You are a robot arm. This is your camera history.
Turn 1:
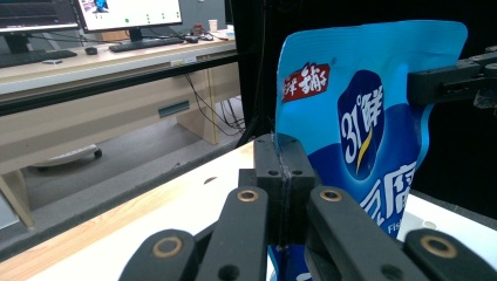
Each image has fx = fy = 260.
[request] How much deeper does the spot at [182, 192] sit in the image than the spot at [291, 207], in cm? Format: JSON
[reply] {"value_cm": 50.1}
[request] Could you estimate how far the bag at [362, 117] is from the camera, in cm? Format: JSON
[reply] {"value_cm": 16.1}
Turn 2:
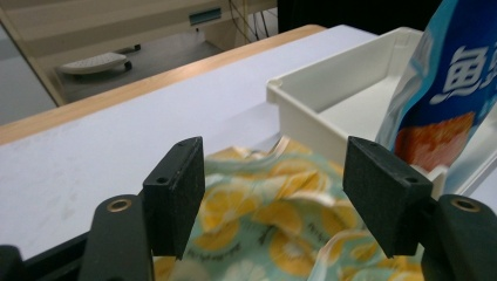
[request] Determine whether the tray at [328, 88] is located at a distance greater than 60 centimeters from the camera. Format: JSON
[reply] {"value": false}
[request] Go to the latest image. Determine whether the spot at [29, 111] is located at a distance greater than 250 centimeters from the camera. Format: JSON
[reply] {"value": false}
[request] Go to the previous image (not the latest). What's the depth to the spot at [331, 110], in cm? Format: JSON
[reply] {"value_cm": 13.7}
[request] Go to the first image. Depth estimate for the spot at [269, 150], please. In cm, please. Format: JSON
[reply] {"value_cm": 10.3}
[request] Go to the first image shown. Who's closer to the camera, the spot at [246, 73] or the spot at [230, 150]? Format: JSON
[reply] {"value": "spot at [246, 73]"}
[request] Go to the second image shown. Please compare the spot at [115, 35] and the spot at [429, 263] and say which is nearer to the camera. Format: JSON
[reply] {"value": "spot at [429, 263]"}
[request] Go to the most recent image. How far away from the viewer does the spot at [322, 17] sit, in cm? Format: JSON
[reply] {"value_cm": 138.4}
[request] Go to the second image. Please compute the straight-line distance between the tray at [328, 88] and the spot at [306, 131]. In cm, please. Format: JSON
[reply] {"value_cm": 11.9}
